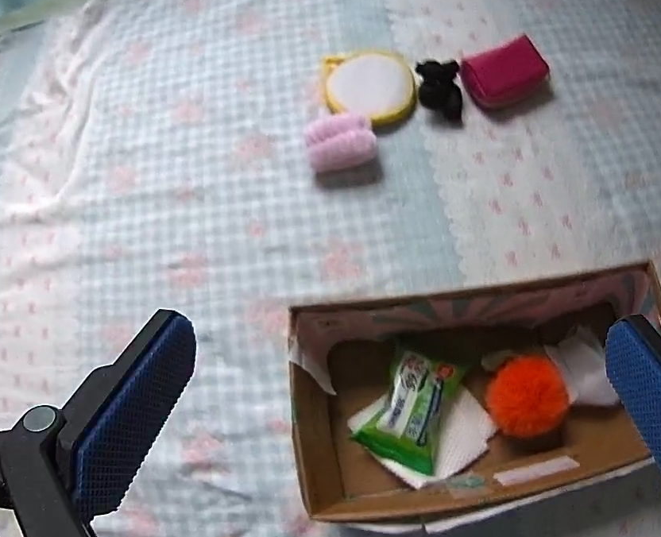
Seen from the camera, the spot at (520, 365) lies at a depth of 0.387 m.
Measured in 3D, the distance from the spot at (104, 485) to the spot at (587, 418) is 0.434 m.
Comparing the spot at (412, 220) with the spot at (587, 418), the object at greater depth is the spot at (412, 220).
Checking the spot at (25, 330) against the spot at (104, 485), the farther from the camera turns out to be the spot at (25, 330).
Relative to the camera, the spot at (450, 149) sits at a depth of 0.513 m.
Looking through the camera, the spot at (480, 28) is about 0.561 m away.
